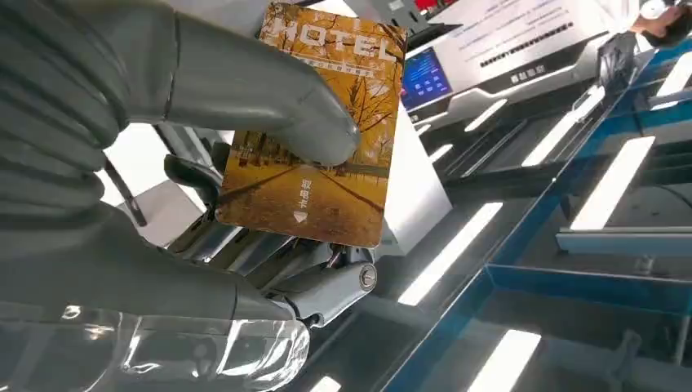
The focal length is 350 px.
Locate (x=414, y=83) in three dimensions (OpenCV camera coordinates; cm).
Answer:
(177.2, -303.1, 927.3)

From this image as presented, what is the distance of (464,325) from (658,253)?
3.915ft

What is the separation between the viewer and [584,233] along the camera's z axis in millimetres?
2320

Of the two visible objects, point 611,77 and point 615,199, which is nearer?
point 615,199

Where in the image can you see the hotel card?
(317, 196)

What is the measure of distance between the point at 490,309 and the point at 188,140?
9.150ft

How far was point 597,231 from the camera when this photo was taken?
226.8 cm

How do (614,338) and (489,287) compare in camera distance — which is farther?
(489,287)

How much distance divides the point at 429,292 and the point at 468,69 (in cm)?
693.3

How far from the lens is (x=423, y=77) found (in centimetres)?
903.0

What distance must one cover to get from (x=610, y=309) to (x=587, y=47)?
625.0cm

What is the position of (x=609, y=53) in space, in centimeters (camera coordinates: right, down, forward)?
(314.2, -174.1, 418.0)

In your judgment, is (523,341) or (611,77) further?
(611,77)

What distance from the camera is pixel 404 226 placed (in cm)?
385.7

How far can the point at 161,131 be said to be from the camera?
3.083 metres

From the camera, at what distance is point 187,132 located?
122.04 inches

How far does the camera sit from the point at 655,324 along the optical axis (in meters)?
1.785

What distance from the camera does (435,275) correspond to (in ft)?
9.670
